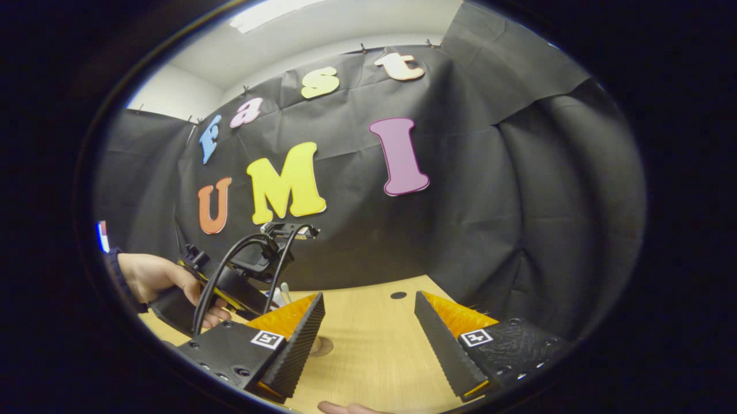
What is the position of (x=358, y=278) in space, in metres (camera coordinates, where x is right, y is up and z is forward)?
(-0.045, -0.286, 0.663)

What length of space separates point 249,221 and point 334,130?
564 millimetres

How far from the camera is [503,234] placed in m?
0.52

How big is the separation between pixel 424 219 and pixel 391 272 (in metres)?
0.25

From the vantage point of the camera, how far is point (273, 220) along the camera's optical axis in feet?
2.21

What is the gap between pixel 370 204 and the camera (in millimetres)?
609

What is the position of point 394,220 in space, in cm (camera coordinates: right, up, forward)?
(7.8, -3.3, 61.3)

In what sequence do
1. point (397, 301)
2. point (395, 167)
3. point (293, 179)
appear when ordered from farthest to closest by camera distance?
1. point (293, 179)
2. point (395, 167)
3. point (397, 301)

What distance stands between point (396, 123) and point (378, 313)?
2.200 feet

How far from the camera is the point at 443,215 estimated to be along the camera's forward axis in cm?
59.2

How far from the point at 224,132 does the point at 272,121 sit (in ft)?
1.27

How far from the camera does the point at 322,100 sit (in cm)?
68.3

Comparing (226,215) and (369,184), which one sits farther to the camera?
(226,215)

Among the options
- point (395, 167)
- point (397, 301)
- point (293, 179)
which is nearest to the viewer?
point (397, 301)

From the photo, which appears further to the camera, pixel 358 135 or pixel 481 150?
pixel 358 135

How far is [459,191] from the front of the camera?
565 mm

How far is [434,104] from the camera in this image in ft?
1.84

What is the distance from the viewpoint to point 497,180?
51.6 centimetres

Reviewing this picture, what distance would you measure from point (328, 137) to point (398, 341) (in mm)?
760

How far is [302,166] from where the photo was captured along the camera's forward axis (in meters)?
0.65

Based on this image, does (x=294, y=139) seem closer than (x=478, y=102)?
No

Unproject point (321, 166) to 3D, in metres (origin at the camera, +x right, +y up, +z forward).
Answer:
(-0.180, 0.189, 0.641)

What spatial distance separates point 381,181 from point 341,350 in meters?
0.55
